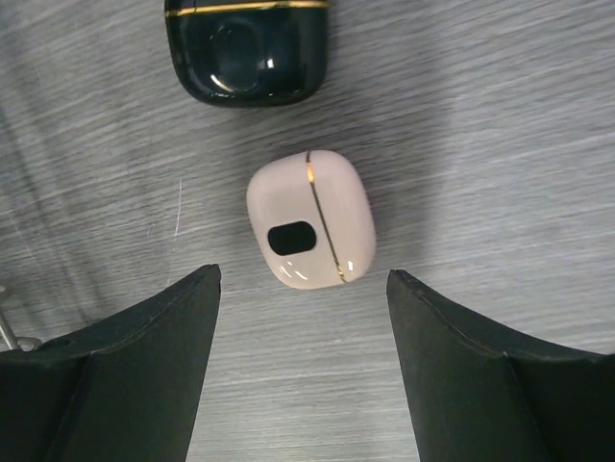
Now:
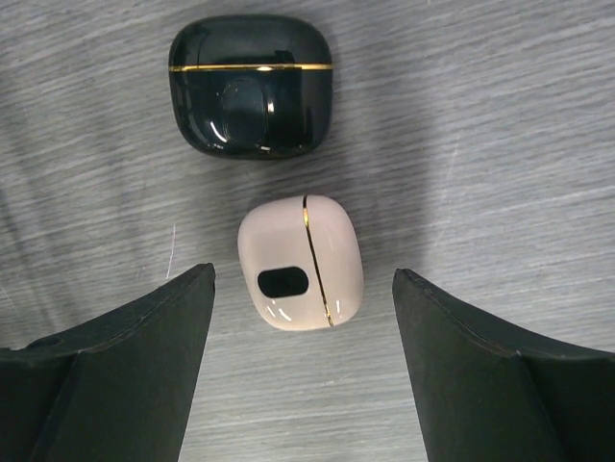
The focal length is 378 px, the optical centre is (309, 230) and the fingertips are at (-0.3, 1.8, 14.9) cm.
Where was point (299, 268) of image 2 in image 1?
[307, 222]
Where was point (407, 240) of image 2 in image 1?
[412, 191]
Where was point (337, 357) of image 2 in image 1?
[344, 315]
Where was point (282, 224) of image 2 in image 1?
[288, 181]
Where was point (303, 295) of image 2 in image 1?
[311, 250]
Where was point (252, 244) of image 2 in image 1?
[260, 202]
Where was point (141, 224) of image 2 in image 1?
[149, 181]
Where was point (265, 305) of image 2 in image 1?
[277, 264]
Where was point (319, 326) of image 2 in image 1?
[330, 284]
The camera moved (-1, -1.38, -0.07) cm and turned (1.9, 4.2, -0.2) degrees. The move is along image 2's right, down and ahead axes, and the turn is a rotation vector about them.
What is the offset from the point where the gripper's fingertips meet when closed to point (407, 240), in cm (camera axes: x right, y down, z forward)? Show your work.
Same point in image 1: (412, 191)
Lens distortion: small
With the camera's turn undone = (412, 191) rotated by (-1.9, -4.2, 0.2) degrees = (383, 204)
Disparity in y = 204 - 240 = -36 px
Pixels from centre = 204 - 230 = -26 px
Depth = (focal length · move down - pixels from centre · move ahead) / disparity = (378 · (-1.38) - (-26) · (-0.07)) / (-36) = (-521.64 - 1.82) / (-36) = -523.46 / (-36) = 14.5 cm
Right of the camera = (x - centre x) · depth / focal length = (407 - 309) · 14.5 / 378 = 3.8 cm
Down from the camera = (y - centre y) · depth / focal length = (240 - 230) · 14.5 / 378 = 0.4 cm
From the fingertips = (right, down, depth) - fingertips = (3.8, 0.4, 14.5) - (-0.3, 1.8, 14.9) = (4.1, -1.4, -0.4) cm
Would closing now pinch that exact spot? maybe
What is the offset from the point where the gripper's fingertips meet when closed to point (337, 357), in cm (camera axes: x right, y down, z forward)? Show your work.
Same point in image 1: (344, 315)
Lens distortion: small
With the camera's turn undone = (344, 315) rotated by (-1.9, -4.2, 0.2) degrees = (316, 328)
Disparity in y = 328 - 357 = -29 px
Pixels from centre = 328 - 230 = 98 px
Depth = (focal length · move down - pixels from centre · move ahead) / disparity = (378 · (-1.38) - 98 · (-0.07)) / (-29) = (-521.64 - (-6.86)) / (-29) = -514.78 / (-29) = 17.8 cm
Right of the camera = (x - centre x) · depth / focal length = (337 - 309) · 17.8 / 378 = 1.3 cm
Down from the camera = (y - centre y) · depth / focal length = (357 - 230) · 17.8 / 378 = 6.0 cm
From the fingertips = (right, down, depth) - fingertips = (1.3, 6.0, 17.8) - (-0.3, 1.8, 14.9) = (1.6, 4.2, 2.9) cm
Would closing now pinch that exact spot? no
